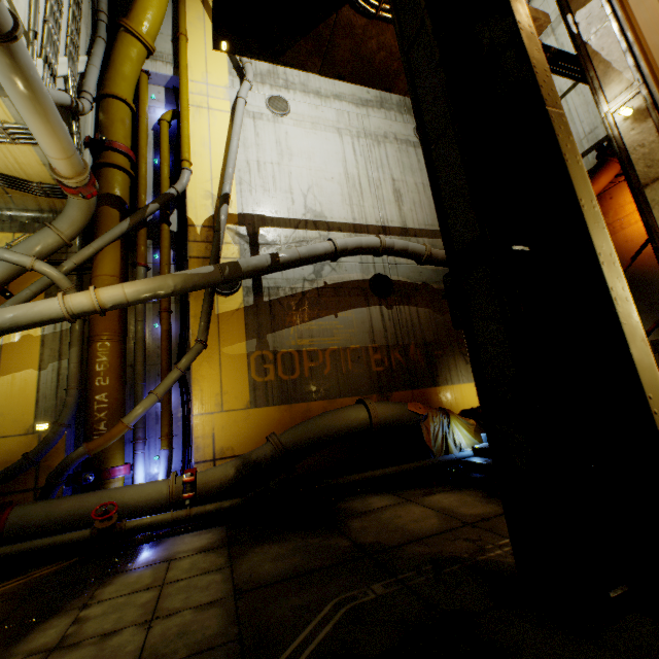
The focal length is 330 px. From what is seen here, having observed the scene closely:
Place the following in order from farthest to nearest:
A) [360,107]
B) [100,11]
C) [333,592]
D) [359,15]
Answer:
[360,107] → [100,11] → [359,15] → [333,592]

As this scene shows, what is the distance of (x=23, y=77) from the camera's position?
14.9 ft

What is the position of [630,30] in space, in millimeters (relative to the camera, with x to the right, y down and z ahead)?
(4692, -4660, 5133)

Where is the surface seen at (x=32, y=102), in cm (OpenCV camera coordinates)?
(-438, -335, 486)

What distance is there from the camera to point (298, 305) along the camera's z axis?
9.27m

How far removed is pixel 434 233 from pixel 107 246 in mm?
9877

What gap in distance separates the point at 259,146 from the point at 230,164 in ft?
5.51

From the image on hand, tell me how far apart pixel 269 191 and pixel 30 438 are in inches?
328

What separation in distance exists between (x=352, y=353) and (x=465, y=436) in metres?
3.62

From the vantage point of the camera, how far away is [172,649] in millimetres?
2629

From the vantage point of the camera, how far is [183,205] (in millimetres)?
9344

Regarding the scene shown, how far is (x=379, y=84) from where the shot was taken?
697cm

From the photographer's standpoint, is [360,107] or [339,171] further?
[360,107]

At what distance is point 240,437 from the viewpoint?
7895 millimetres

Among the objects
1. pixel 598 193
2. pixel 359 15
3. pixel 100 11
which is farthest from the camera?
pixel 100 11

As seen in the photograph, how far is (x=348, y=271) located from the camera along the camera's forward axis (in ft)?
33.2

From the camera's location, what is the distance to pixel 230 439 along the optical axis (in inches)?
307

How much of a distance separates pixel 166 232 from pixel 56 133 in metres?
3.30

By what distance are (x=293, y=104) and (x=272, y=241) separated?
535 cm

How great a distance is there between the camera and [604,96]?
5.67m

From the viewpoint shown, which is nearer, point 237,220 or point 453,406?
point 237,220

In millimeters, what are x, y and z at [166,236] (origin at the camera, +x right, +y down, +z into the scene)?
(-4276, -2441, 8633)

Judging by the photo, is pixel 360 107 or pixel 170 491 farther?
pixel 360 107
